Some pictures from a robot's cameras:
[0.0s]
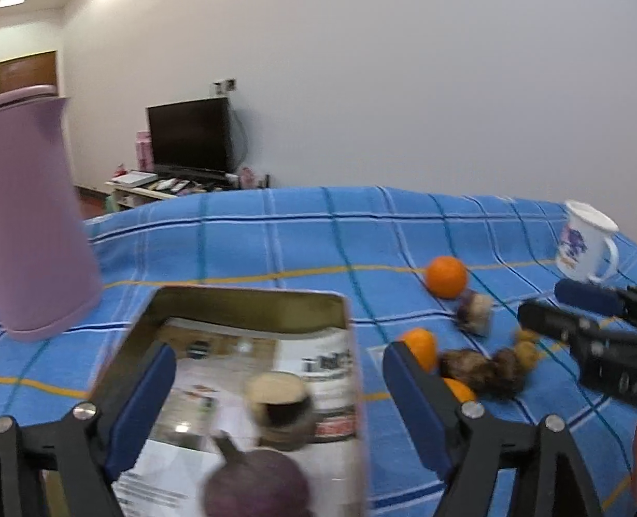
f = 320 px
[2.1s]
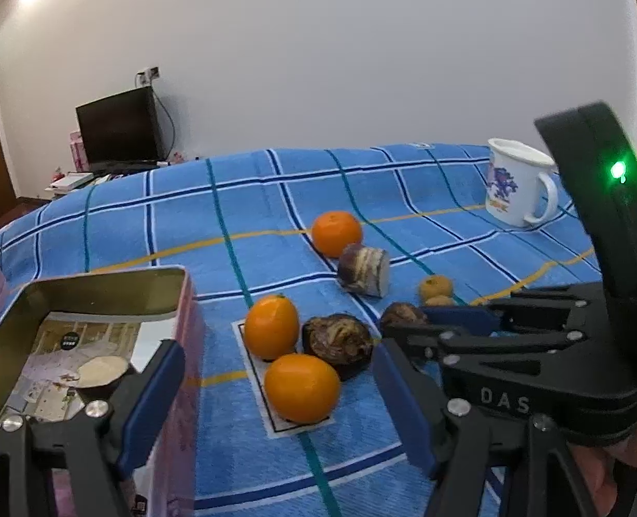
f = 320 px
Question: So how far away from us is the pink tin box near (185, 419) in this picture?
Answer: 13.1 cm

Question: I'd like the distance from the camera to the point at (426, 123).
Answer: 117.2 cm

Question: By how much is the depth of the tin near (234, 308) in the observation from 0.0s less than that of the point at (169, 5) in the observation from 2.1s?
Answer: 89.5 cm

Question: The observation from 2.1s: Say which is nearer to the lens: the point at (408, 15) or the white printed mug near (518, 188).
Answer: The white printed mug near (518, 188)

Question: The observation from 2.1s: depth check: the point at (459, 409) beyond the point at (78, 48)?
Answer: No

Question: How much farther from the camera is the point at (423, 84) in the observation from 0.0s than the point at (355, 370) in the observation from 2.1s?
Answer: 97.6 cm

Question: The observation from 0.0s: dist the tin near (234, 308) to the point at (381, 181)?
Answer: 131.3 cm

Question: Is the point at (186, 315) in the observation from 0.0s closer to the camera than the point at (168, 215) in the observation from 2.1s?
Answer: Yes

